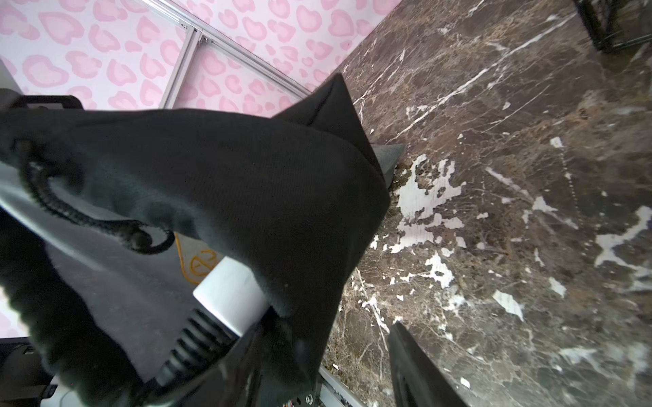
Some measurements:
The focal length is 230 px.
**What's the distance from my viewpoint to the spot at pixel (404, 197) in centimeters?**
34.4 centimetres

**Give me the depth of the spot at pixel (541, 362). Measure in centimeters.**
18.3 centimetres

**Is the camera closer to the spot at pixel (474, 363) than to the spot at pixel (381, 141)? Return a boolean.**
True

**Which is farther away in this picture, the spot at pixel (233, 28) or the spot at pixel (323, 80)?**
The spot at pixel (323, 80)

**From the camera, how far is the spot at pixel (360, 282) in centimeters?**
37.3 centimetres

